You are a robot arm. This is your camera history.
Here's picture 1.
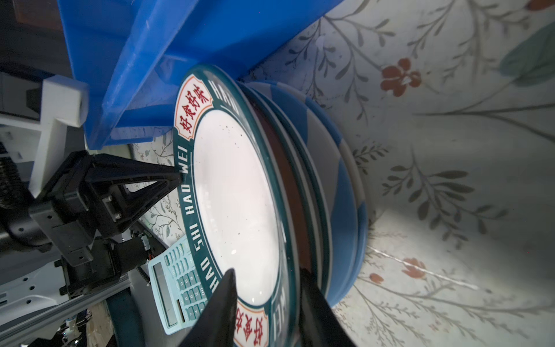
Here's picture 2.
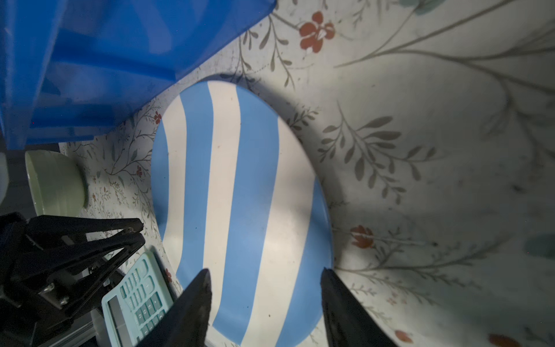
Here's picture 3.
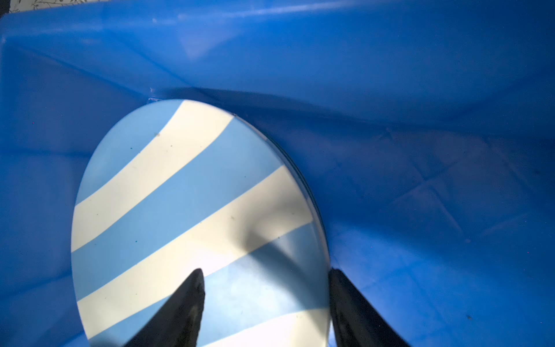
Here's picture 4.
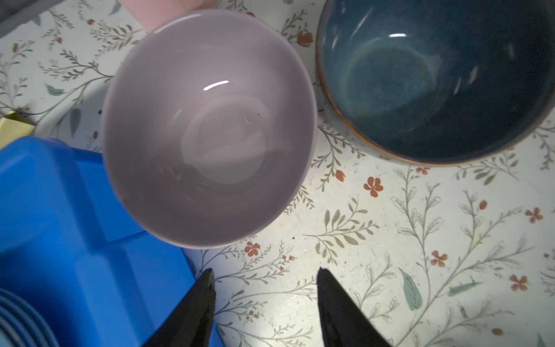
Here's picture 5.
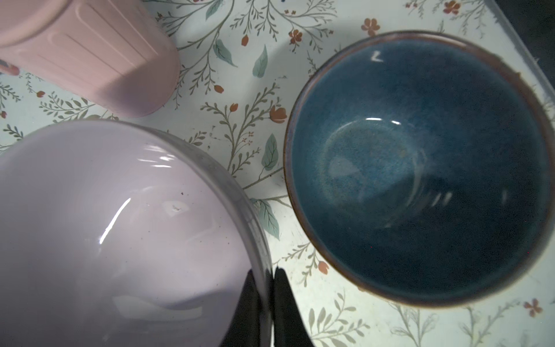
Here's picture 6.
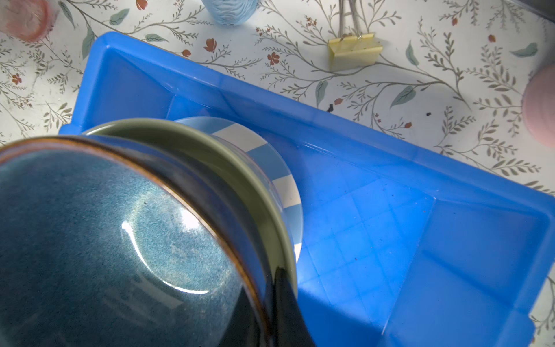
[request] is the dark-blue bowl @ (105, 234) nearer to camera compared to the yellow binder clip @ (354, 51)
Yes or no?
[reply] yes
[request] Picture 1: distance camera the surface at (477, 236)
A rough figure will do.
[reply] around 10 cm
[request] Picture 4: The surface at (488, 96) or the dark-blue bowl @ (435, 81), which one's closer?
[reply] the surface at (488, 96)
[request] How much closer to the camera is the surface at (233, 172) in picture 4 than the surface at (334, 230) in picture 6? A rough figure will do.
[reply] 4 cm
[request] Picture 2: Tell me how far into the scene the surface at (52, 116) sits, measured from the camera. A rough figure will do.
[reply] around 18 cm
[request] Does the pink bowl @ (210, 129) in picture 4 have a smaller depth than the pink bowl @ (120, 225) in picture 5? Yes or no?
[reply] no
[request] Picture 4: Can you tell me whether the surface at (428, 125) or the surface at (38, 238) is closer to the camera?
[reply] the surface at (428, 125)
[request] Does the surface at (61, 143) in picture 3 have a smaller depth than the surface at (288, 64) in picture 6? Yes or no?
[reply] yes
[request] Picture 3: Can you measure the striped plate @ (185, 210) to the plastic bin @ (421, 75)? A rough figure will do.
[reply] around 13 cm
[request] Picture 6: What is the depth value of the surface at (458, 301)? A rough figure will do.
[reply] around 17 cm
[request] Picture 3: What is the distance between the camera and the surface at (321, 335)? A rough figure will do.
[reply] around 9 cm
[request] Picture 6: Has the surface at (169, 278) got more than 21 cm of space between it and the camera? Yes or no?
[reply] no
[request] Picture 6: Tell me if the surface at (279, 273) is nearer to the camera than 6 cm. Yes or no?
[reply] no
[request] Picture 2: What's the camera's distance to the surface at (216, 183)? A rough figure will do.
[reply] around 16 cm
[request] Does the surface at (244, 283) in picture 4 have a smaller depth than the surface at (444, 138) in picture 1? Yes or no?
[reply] no
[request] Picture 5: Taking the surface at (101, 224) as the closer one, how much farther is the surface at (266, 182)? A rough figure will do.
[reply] around 5 cm
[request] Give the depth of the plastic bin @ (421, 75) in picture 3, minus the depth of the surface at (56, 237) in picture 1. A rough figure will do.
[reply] -9 cm
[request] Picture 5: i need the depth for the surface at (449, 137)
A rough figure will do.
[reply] around 14 cm
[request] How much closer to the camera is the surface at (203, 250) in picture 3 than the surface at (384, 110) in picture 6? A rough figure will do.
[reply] 11 cm
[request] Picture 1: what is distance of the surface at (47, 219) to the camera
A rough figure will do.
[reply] around 15 cm
